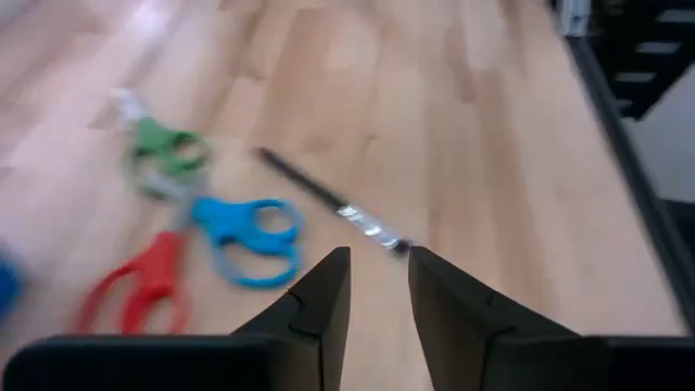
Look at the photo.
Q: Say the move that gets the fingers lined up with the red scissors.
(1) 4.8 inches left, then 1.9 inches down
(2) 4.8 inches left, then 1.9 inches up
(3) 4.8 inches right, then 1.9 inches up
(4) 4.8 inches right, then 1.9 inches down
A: (1)
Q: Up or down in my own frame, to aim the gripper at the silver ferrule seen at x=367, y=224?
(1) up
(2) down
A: (2)
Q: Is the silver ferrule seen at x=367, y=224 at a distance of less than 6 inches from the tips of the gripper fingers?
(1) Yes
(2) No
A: (1)
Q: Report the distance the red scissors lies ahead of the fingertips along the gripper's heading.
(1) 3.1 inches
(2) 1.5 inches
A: (1)
